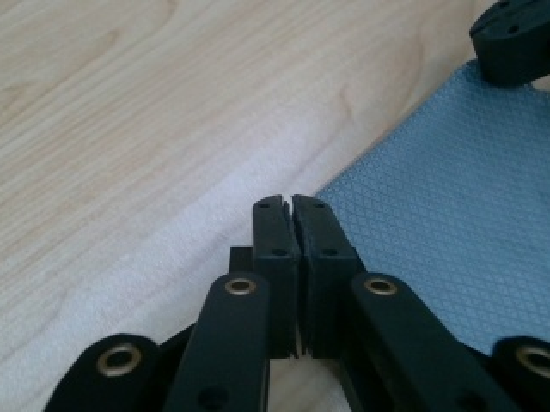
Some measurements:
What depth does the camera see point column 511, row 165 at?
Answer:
It's 127 mm away.
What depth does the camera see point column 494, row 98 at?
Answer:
It's 147 mm away.
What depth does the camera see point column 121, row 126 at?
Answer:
It's 143 mm away.
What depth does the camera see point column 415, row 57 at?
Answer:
It's 168 mm away.
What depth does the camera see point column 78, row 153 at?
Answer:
It's 136 mm away.
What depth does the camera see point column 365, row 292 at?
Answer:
It's 71 mm away.
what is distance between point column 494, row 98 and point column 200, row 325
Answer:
About 142 mm.
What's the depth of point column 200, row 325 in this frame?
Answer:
Looks like 61 mm.
